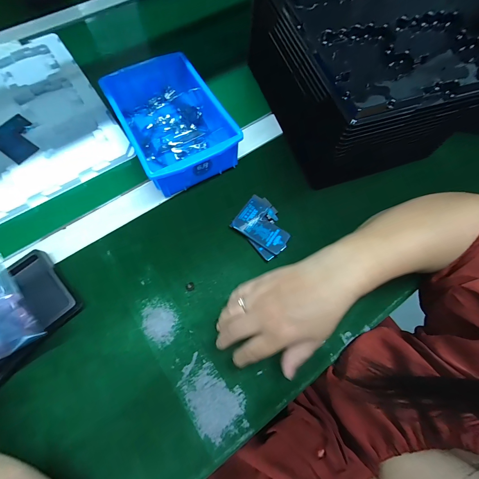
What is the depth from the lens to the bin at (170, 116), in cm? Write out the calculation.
Opposite edges: (143, 61), (205, 180)
Real span parallel to the image plane ≈ 19.5 cm
Span in the image = √((205 - 143)² + (180 - 61)²) = 134 px
Focal length ≈ 260 px
Distance = focal length · real span / span in the image = 260 · 19.5 / 134 = 37.8 cm
